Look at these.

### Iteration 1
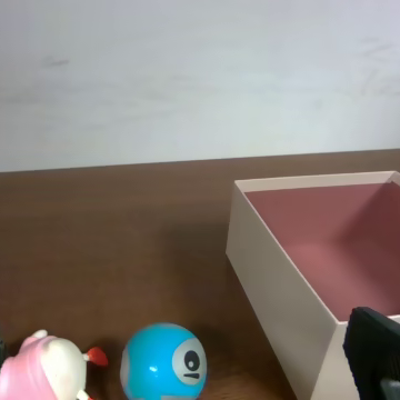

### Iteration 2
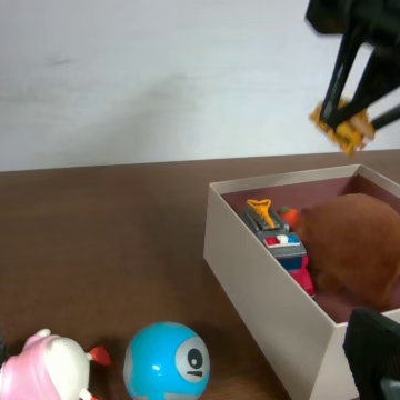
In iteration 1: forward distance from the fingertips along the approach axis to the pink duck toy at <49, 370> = 0.086 meters.
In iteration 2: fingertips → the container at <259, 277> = 0.204 meters.
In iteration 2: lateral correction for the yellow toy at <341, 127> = Right.
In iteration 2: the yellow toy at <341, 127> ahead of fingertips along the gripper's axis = 0.222 meters.
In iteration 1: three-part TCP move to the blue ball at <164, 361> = 0.008 meters to the left, 0.117 meters down, 0.087 meters forward.
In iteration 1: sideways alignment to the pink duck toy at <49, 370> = 0.081 meters to the left.
